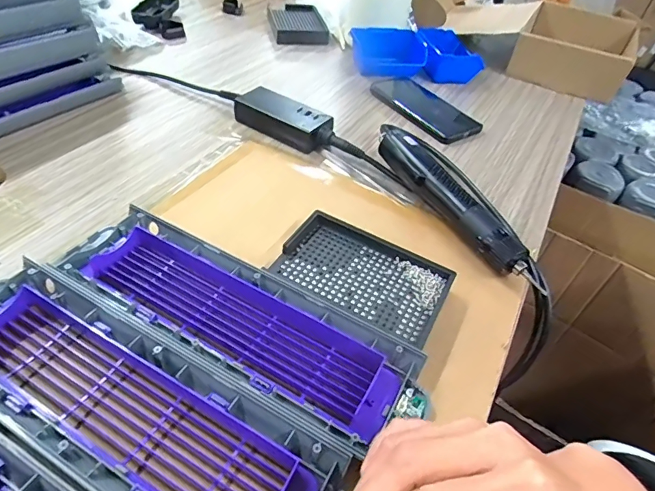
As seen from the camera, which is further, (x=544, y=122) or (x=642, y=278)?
(x=642, y=278)

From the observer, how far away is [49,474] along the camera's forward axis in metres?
0.226

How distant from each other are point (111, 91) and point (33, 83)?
83 mm

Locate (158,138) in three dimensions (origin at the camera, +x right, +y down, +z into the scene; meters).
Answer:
(-0.198, -0.125, 0.513)

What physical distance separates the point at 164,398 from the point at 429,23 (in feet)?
2.530

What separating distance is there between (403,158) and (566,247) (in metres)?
0.531

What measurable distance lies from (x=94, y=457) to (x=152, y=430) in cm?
3.2

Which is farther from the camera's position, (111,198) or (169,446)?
(111,198)

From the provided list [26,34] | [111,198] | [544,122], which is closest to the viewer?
[111,198]

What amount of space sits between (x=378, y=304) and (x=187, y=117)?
367mm

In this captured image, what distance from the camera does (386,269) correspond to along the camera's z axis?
14.58 inches

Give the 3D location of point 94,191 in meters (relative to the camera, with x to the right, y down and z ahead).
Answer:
(-0.229, -0.053, 0.431)

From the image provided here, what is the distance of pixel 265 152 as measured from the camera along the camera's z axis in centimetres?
50.7

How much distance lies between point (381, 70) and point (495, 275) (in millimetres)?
446

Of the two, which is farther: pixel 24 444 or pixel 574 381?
pixel 574 381

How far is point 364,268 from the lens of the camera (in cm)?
36.9

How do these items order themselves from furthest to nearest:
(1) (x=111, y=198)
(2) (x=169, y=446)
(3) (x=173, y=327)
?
(1) (x=111, y=198) → (3) (x=173, y=327) → (2) (x=169, y=446)

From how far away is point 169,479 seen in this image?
247 millimetres

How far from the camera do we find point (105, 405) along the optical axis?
0.272 m

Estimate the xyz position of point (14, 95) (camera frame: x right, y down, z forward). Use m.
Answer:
(-0.351, -0.169, 0.493)

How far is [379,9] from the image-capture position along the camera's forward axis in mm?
762

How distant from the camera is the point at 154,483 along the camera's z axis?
0.799ft

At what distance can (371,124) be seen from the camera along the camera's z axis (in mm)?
594
